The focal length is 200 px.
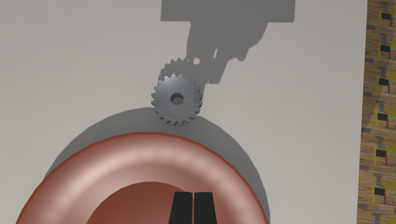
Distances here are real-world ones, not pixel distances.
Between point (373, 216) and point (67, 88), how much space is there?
58.07 inches

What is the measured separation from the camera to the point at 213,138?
20.3cm

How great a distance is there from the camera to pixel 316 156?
0.21 m

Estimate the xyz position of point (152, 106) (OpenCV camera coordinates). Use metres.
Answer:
(-0.046, -0.005, 0.204)

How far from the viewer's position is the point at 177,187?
0.631 ft

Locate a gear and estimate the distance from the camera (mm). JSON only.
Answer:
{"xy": [173, 92], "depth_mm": 184}

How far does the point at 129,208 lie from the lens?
18.8 cm

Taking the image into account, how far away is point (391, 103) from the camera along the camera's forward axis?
1132mm

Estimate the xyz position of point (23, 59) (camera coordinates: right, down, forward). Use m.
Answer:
(-0.176, -0.054, 0.203)

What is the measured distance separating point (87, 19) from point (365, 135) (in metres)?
1.38

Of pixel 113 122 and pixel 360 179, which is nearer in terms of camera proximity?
pixel 113 122

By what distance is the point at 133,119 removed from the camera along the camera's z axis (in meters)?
0.20

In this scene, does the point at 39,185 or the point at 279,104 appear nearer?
the point at 39,185

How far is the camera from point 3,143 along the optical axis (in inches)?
7.61

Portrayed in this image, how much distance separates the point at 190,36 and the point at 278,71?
100 millimetres

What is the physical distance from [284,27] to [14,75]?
0.28 meters

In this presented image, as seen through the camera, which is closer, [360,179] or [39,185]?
[39,185]

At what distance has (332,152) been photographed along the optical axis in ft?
0.68
